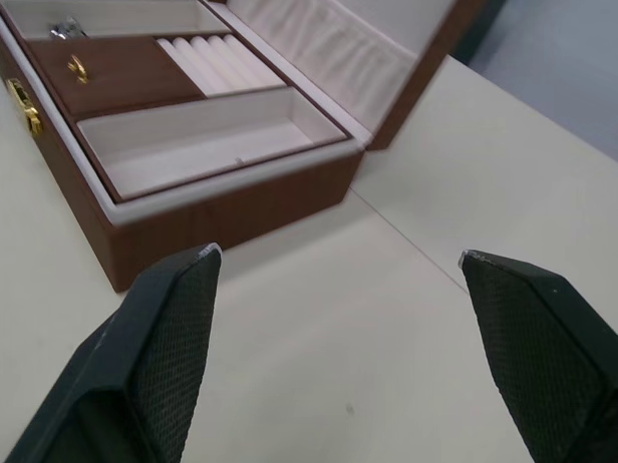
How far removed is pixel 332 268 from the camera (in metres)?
0.258

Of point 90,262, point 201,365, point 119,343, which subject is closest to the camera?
point 119,343

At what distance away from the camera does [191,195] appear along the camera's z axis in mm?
189

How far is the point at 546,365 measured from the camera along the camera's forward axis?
69 millimetres

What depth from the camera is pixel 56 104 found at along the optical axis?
7.98 inches

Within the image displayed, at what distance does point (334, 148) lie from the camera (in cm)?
24.9

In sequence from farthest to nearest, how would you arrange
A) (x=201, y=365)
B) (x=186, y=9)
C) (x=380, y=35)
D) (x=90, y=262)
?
(x=186, y=9), (x=380, y=35), (x=90, y=262), (x=201, y=365)

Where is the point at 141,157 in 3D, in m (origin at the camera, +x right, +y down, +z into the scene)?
(-0.099, -0.043, 0.231)

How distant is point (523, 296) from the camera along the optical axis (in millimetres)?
76

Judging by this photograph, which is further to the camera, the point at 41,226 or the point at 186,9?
the point at 186,9

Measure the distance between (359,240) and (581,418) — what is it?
227 millimetres

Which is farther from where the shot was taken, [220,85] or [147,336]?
[220,85]

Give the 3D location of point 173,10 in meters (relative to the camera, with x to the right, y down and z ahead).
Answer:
(-0.117, -0.190, 0.333)

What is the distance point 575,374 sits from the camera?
6.2cm

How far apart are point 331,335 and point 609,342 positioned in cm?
17.1

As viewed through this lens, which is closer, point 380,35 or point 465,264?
point 465,264

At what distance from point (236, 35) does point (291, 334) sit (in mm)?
244

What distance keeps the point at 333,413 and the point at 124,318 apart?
15.6 centimetres

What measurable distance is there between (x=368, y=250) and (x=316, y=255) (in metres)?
0.042

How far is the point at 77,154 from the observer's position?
0.600 feet

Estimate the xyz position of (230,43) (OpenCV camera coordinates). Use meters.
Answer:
(-0.063, -0.149, 0.309)

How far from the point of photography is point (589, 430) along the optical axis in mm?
60

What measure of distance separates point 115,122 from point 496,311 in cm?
20.7
